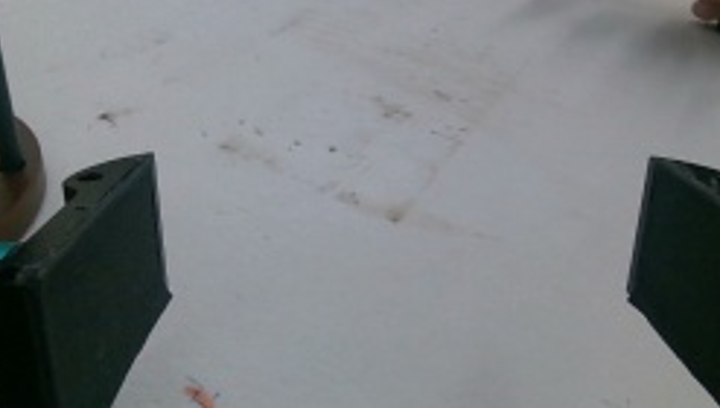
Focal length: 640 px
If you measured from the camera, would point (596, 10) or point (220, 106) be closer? Point (220, 106)
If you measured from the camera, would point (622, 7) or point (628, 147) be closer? Point (628, 147)
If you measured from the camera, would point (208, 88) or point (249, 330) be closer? Point (249, 330)
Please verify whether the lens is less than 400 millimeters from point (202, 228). Yes
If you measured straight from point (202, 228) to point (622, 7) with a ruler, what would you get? About 374 millimeters
